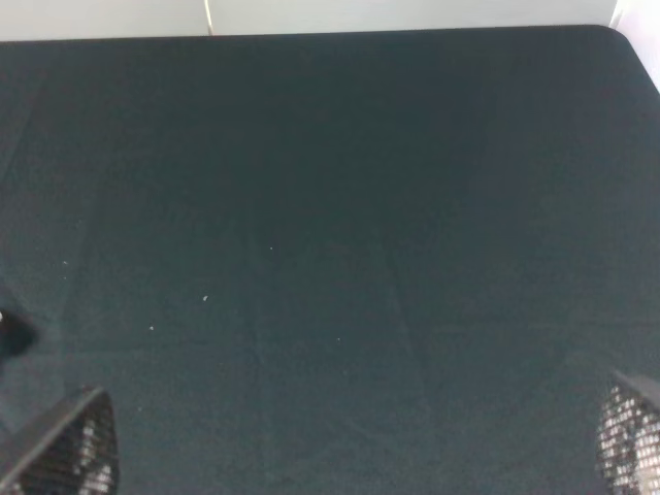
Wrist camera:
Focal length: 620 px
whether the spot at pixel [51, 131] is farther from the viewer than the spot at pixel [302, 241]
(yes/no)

Yes

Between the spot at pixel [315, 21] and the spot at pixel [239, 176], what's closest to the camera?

spot at pixel [239, 176]

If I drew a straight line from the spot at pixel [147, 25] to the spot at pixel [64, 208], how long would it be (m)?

0.228

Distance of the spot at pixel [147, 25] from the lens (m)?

0.611

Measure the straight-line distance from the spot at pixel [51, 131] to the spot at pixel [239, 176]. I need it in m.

0.176

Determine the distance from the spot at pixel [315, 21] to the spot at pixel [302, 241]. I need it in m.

0.268

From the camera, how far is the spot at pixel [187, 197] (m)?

0.489

